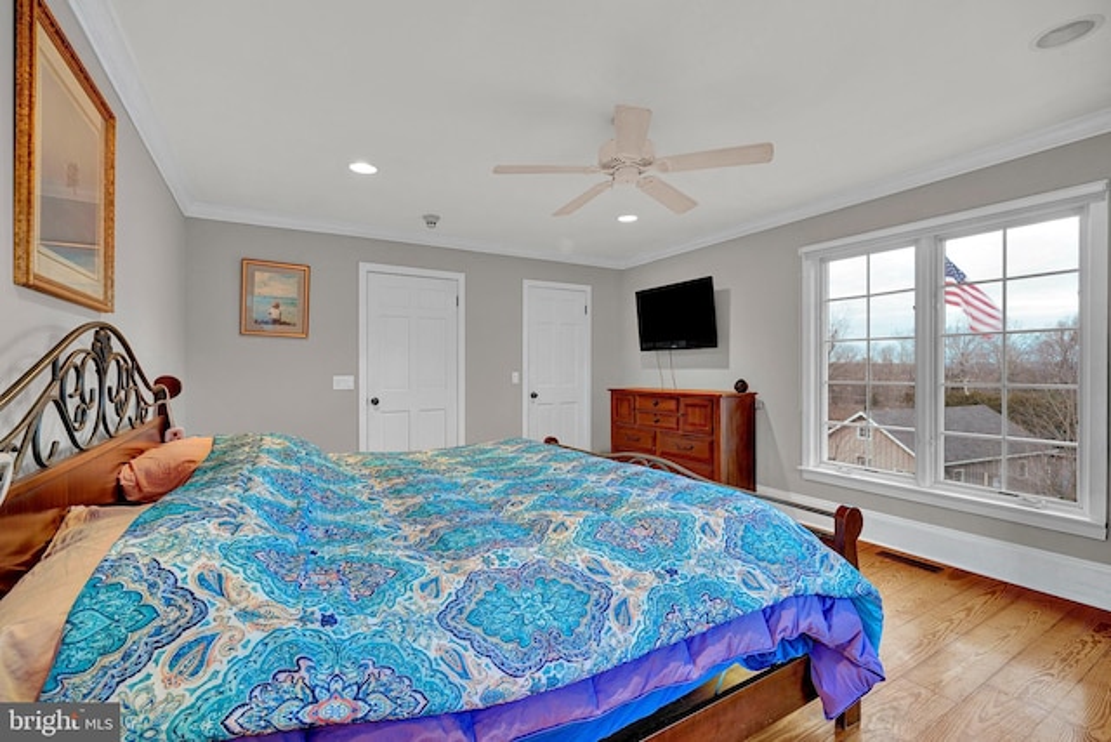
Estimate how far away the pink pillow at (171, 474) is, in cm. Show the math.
Edges: (121, 496), (212, 438)
True size ≈ 37.0 cm
Size in pixels = √((212 - 121)² + (496 - 438)²) = 108 px
Focal length ≈ 510 px
Depth = focal length · true size / size in pixels = 510 · 37.0 / 108 = 174.7 cm
